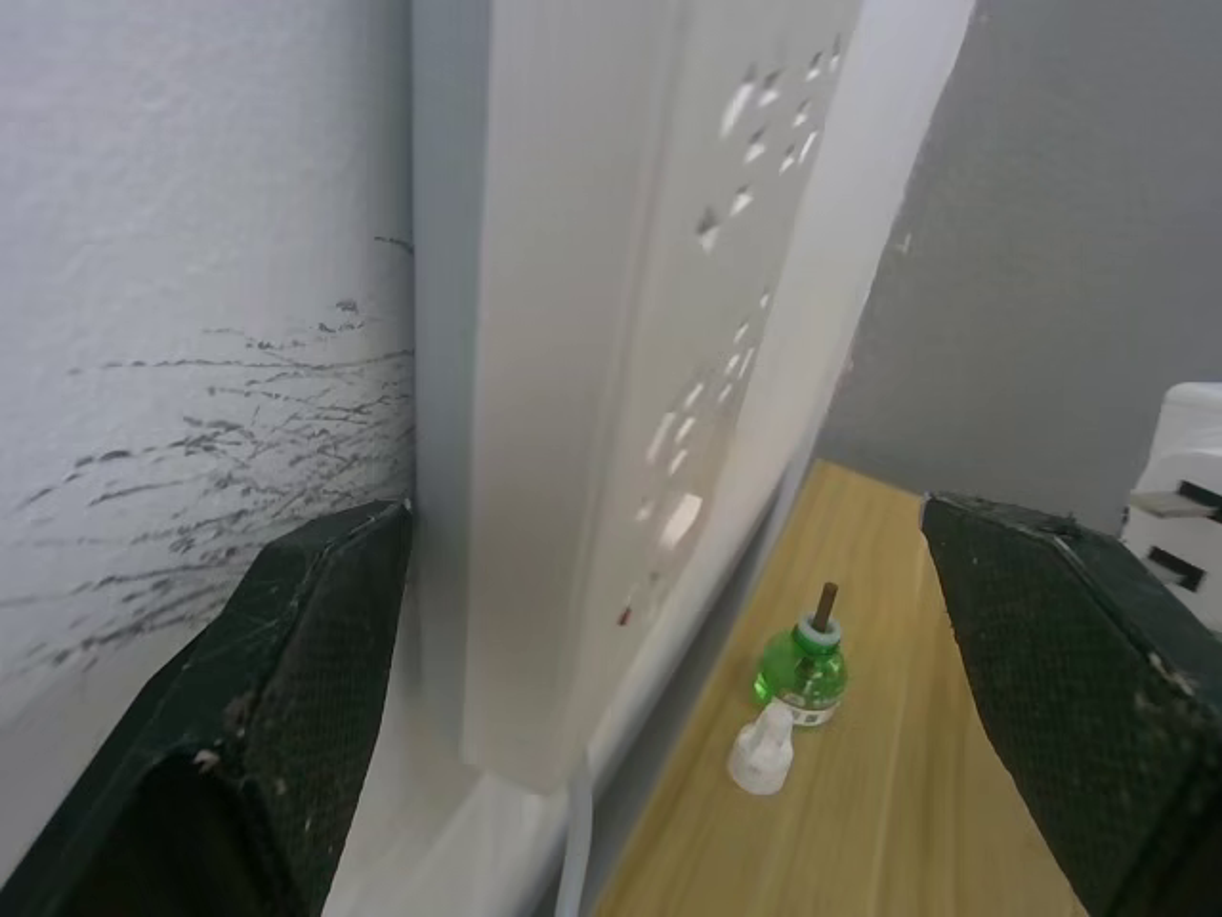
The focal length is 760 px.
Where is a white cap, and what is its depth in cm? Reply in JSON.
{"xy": [758, 751], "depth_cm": 32.0}
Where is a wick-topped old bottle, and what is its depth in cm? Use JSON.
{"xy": [802, 671], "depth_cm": 35.7}
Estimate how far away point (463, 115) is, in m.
0.07
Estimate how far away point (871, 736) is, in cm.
34.8
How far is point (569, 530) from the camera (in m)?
0.10
